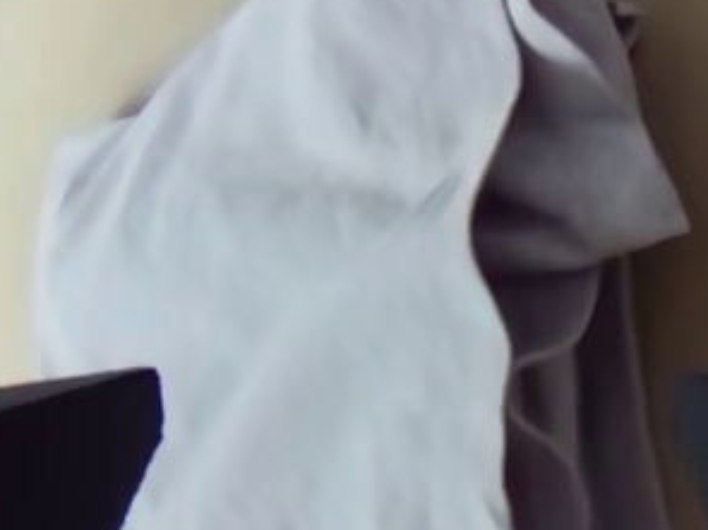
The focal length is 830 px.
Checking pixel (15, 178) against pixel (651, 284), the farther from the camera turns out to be pixel (15, 178).
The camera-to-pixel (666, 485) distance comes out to 18 centimeters.
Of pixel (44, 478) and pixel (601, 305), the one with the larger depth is pixel (601, 305).
